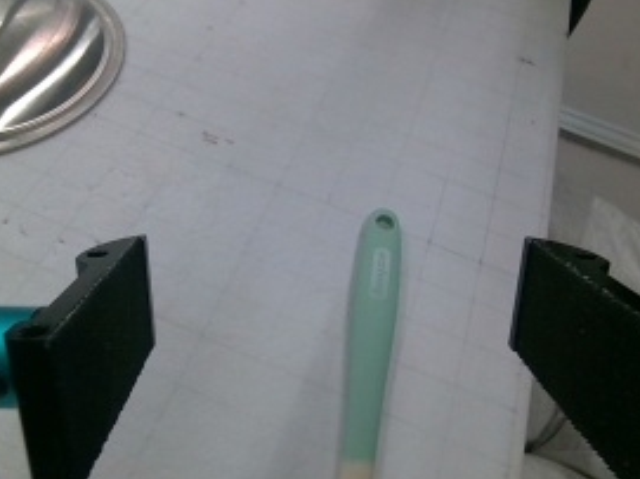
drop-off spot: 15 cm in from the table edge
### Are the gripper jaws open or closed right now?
The jaws are wide open with nothing held between them.

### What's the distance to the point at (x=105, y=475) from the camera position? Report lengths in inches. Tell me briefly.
6.2 inches or so.

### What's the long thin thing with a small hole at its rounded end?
The handle of a utensil

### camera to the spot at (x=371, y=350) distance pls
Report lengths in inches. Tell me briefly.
It's roughly 7.7 inches from the lens.

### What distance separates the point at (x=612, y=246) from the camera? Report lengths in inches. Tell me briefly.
I'd estimate 13.4 inches.

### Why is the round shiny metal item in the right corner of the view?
It's not on the right; the shiny metal item is in the top left corner.

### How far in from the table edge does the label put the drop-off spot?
15 cm

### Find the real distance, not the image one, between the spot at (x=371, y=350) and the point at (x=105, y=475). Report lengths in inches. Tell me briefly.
Roughly 4.0 inches.

